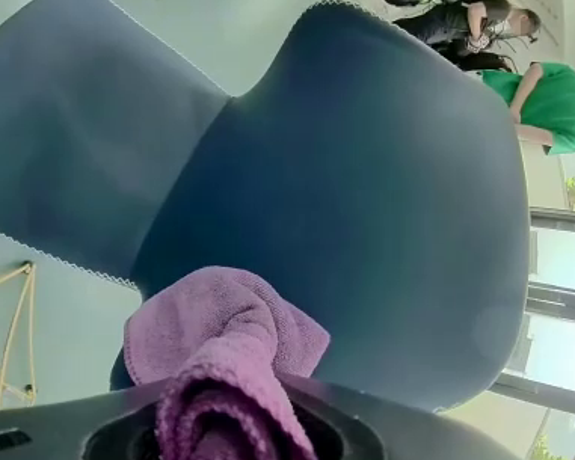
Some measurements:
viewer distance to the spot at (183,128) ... 0.328m.
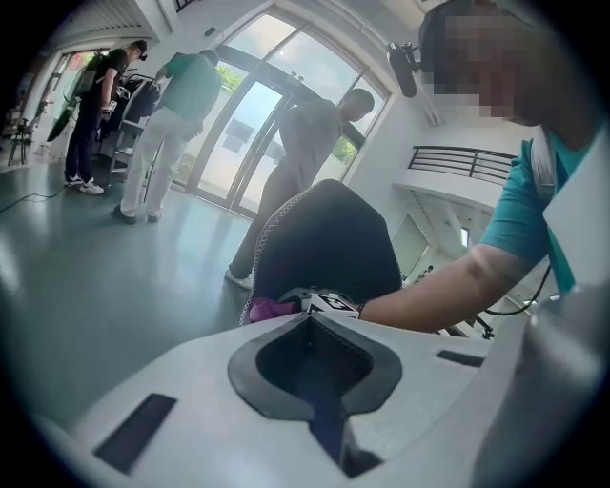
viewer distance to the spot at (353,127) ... 2.567m.
